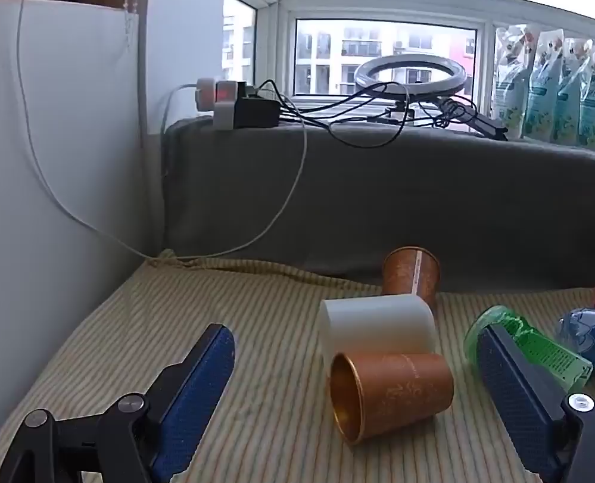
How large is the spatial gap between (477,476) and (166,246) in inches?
21.21

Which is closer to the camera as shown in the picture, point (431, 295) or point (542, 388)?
point (542, 388)

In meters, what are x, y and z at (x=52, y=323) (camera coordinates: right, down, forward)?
(-0.314, 0.103, 0.381)

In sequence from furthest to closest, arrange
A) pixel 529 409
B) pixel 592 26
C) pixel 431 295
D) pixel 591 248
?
pixel 592 26
pixel 591 248
pixel 431 295
pixel 529 409

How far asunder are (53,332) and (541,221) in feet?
2.240

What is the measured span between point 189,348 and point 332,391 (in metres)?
0.165

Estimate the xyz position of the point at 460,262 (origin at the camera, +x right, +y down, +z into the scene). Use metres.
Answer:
(0.234, 0.031, 0.492)

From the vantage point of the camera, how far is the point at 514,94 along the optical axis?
54.6 centimetres

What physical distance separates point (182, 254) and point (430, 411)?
0.447 metres

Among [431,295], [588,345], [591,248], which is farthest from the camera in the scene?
[591,248]

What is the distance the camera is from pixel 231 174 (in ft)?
1.722

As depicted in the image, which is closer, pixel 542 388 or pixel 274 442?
pixel 542 388

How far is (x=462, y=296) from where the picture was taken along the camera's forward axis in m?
0.448

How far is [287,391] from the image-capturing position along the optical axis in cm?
31.9

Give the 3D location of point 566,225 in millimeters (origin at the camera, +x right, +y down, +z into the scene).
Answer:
(396, -22, 439)

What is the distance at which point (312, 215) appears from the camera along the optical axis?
512mm

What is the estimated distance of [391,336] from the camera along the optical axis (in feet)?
0.973

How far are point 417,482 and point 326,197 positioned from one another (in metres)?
0.372

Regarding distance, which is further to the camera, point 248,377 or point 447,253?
point 447,253

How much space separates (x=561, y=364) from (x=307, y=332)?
0.263 metres

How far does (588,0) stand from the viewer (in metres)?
0.818

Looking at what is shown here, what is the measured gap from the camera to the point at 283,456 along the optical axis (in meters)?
0.251

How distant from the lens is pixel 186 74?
63.5 centimetres
